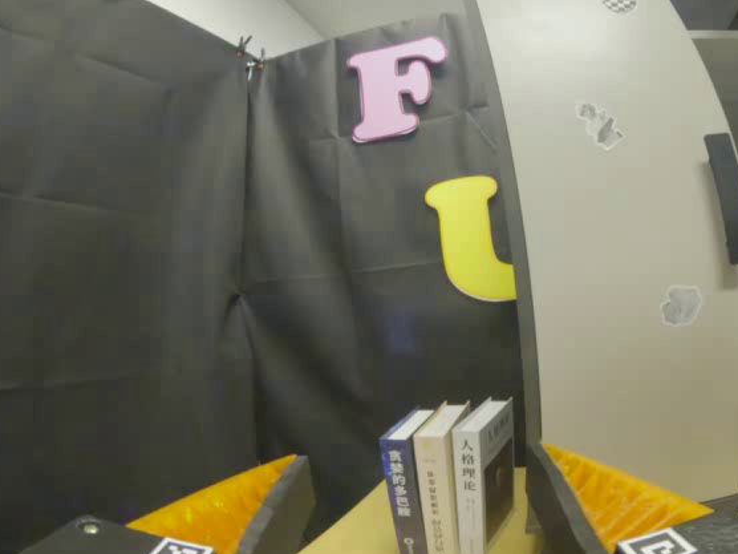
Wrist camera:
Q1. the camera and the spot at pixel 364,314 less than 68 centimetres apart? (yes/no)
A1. no

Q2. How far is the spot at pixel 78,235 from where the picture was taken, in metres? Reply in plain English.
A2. The distance from the camera to the spot at pixel 78,235 is 0.758 metres.

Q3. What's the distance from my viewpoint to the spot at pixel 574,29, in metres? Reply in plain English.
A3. From the viewpoint of this photo, the spot at pixel 574,29 is 0.397 metres away.

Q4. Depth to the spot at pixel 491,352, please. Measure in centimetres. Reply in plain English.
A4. The spot at pixel 491,352 is at a depth of 102.1 centimetres.

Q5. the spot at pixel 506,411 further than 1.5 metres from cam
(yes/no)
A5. no

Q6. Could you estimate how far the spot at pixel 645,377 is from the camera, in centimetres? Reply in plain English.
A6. From the viewpoint of this photo, the spot at pixel 645,377 is 36.8 centimetres away.

